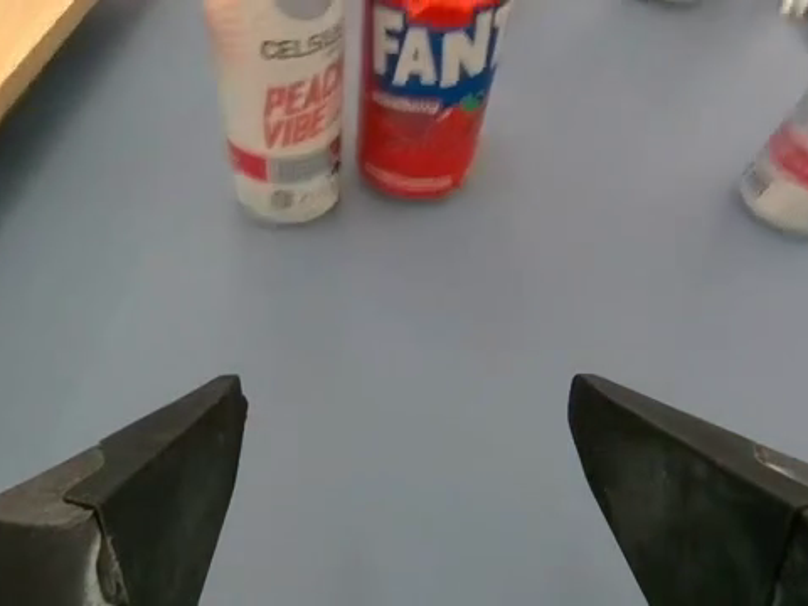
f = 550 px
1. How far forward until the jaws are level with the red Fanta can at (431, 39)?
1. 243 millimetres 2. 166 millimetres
2.
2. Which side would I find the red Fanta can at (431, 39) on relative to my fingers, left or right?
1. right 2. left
1.
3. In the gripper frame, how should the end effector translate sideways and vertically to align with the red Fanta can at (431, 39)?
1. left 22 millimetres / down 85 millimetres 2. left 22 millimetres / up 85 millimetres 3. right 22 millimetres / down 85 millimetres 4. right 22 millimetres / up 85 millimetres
4.
